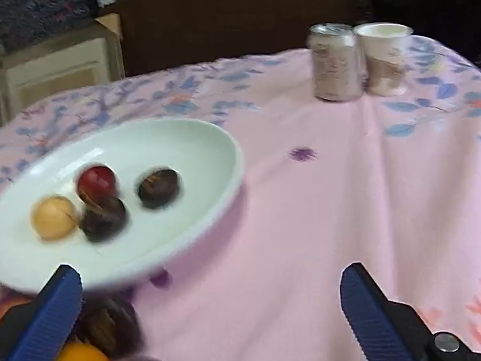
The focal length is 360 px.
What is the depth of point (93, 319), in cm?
18.9
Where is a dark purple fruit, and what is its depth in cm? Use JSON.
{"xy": [159, 186], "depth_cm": 30.7}
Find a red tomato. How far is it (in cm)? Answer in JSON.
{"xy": [97, 181], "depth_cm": 32.1}
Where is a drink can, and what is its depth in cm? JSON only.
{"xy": [335, 57], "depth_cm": 40.4}
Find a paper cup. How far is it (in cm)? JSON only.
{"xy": [384, 44], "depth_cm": 38.3}
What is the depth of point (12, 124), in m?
0.658
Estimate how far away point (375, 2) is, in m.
0.914
